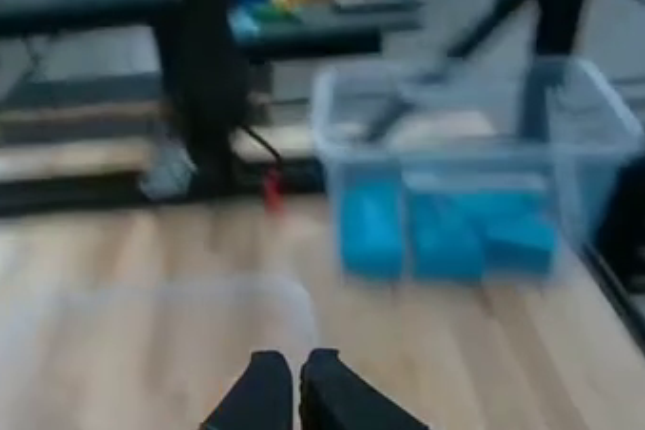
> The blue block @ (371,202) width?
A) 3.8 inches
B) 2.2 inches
B)
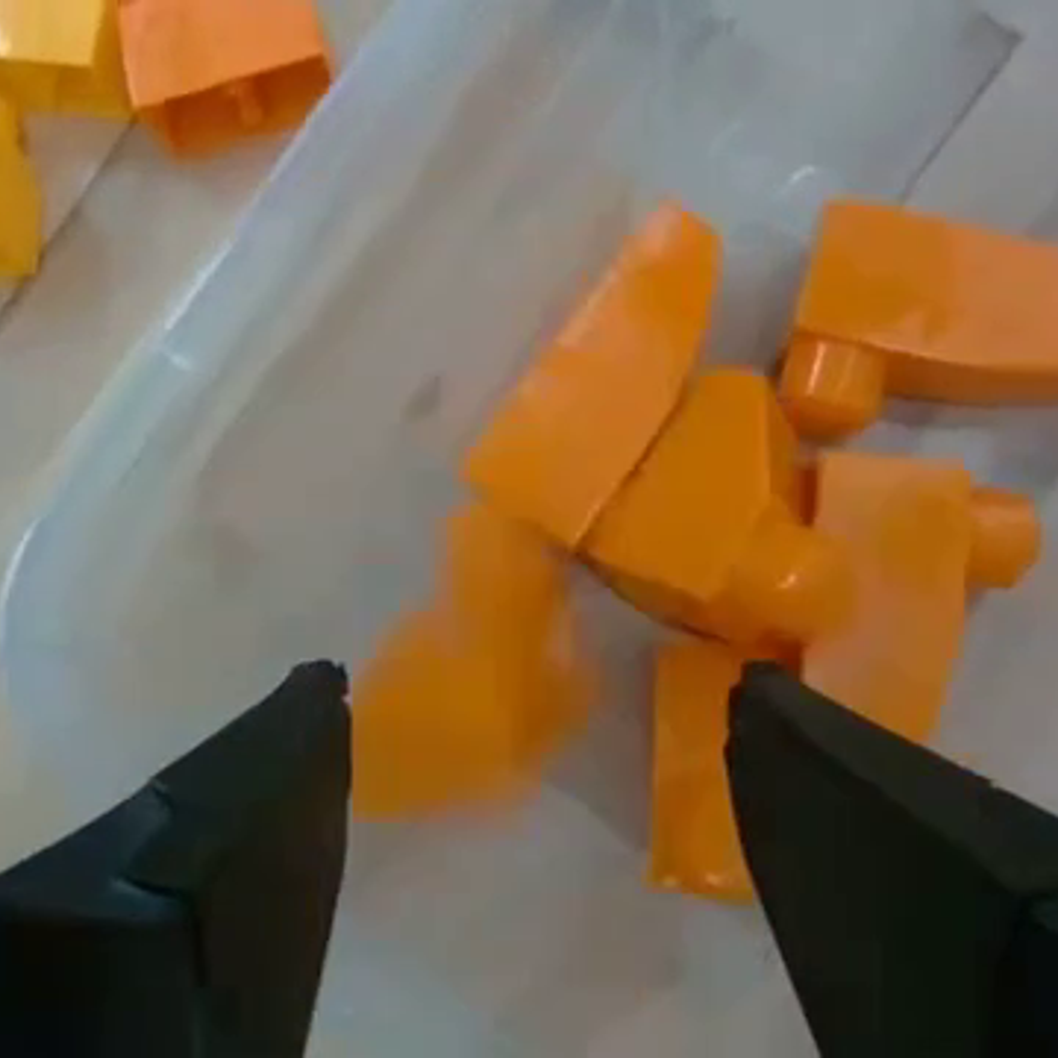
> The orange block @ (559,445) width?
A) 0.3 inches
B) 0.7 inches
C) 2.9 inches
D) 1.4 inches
D)
